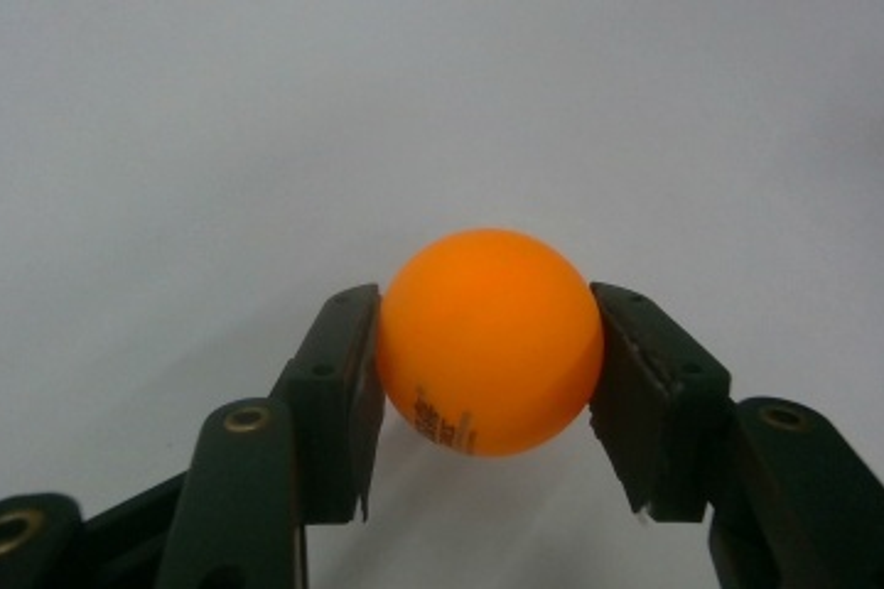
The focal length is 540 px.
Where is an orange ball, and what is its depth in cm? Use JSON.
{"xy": [492, 337], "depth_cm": 6.9}
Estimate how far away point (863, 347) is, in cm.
16.9
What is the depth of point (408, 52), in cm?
21.2
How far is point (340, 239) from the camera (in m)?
0.16
